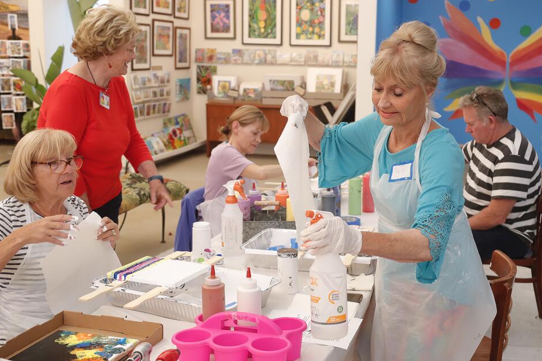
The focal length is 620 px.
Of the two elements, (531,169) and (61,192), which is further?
(531,169)

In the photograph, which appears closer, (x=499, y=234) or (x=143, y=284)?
(x=143, y=284)

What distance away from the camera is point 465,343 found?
2.11 meters

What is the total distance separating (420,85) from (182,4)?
826 centimetres

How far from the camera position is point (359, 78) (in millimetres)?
6462

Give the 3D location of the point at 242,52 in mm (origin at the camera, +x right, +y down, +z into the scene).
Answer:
(-440, -2020, 9814)

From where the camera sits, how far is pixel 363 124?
2367 mm

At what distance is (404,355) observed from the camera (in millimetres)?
2088

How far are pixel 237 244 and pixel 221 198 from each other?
1.20m

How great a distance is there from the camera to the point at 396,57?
1915 millimetres

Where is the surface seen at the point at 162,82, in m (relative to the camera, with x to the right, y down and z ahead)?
(-1.58, -1.43, 9.14)

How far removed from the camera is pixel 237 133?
3843mm

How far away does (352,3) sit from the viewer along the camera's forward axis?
9.20 metres

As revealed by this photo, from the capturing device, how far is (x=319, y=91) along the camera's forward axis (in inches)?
365

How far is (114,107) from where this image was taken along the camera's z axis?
306 centimetres

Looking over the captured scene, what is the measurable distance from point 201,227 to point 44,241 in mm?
603

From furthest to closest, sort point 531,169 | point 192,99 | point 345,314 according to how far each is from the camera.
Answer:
point 192,99 → point 531,169 → point 345,314

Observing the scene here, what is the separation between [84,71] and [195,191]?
1.19 metres

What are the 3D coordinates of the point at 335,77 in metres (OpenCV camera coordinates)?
(0.96, -1.53, 9.24)

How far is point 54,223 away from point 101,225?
10.7 inches

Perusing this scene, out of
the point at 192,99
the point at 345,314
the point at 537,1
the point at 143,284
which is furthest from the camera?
the point at 192,99

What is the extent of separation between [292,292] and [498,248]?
1.79 meters
